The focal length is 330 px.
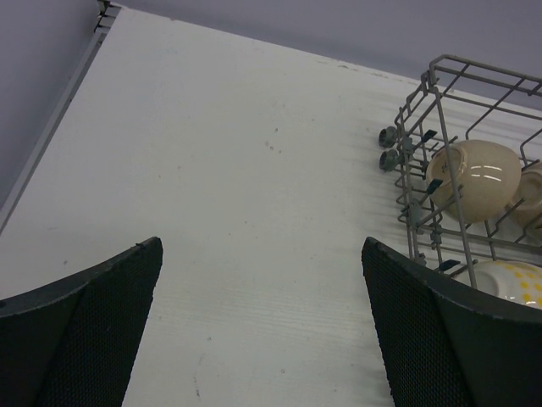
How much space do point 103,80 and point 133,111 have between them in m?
0.08

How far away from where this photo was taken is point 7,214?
1.309ft

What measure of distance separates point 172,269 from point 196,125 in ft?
0.73

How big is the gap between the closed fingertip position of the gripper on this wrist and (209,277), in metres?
0.28

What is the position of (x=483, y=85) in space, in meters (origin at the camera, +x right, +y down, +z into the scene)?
(0.421, -0.246, 0.665)

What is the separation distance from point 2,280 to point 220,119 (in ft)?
1.13

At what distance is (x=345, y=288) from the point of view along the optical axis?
0.43 m

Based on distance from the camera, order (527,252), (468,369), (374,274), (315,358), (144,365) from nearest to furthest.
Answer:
(468,369) < (374,274) < (144,365) < (315,358) < (527,252)

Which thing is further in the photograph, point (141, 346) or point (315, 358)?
point (315, 358)

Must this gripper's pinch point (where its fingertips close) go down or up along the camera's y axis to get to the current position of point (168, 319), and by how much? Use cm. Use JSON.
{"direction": "down", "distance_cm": 10.6}

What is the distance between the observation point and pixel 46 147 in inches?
17.83

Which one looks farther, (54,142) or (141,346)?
(54,142)

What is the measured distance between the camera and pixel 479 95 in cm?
68.3

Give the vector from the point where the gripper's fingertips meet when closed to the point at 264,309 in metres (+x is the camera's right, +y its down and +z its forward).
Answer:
(-0.006, 0.101, 0.256)

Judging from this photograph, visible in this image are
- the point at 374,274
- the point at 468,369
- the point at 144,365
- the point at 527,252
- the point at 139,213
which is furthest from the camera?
the point at 527,252

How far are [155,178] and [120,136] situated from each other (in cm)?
8.6

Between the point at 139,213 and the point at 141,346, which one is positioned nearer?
the point at 141,346

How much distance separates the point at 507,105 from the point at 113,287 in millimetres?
811

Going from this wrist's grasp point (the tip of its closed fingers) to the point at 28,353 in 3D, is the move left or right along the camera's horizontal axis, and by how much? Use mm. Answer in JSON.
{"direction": "left", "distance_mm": 45}

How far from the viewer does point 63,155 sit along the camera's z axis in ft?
1.45

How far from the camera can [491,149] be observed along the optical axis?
0.41 m

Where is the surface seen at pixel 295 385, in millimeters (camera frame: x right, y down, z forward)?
(22, 204, 373)

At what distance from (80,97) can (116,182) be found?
162mm

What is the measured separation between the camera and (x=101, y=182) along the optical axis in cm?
43.5

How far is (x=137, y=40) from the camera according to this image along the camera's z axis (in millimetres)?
560

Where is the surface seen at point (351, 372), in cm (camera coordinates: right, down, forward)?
(8.9, 19.8, 39.0)

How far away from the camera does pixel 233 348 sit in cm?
37.8
